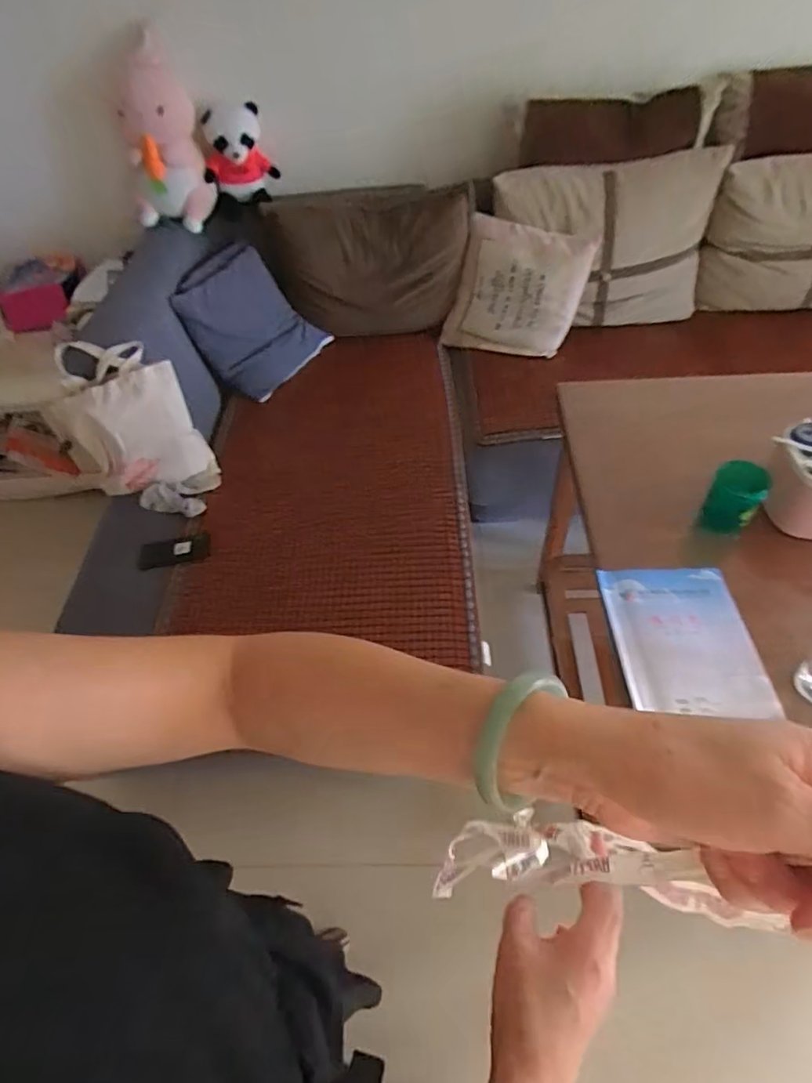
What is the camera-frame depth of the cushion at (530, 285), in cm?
174.2
